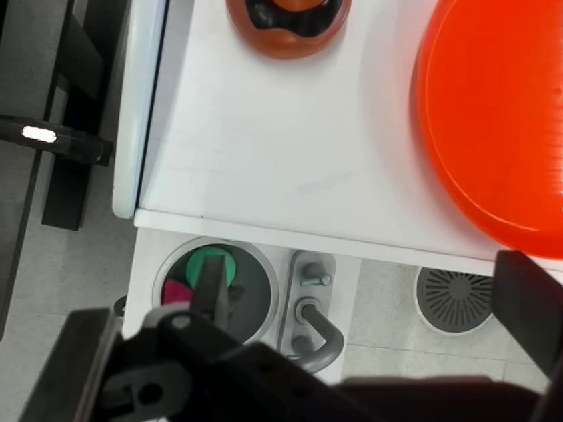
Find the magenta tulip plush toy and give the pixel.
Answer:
[174, 291]

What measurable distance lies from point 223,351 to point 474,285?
1205 millimetres

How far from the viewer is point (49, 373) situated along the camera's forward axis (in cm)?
9.5

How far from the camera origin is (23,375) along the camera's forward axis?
3.345 ft

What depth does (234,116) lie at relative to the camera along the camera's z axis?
249 millimetres

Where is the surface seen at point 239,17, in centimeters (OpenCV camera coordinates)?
(-1.9, -8.8, 22.4)

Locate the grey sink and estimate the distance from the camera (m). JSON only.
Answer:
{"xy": [255, 305], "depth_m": 0.664}

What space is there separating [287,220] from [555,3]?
0.190 meters

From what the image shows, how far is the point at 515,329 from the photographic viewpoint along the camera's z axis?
14.8 cm

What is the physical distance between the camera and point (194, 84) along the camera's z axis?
0.800 ft

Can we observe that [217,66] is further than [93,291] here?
No

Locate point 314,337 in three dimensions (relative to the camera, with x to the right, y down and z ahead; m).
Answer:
(0.042, 0.163, 0.631)

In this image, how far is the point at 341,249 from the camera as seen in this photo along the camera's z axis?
26.6 centimetres

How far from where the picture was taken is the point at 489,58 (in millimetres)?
269

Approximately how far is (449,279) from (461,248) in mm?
956

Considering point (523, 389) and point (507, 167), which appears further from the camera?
point (507, 167)

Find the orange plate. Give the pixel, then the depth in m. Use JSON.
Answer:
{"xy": [507, 112], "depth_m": 0.275}

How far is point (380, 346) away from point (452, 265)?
0.957 meters

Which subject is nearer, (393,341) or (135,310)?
(135,310)

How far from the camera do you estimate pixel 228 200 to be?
0.250 m
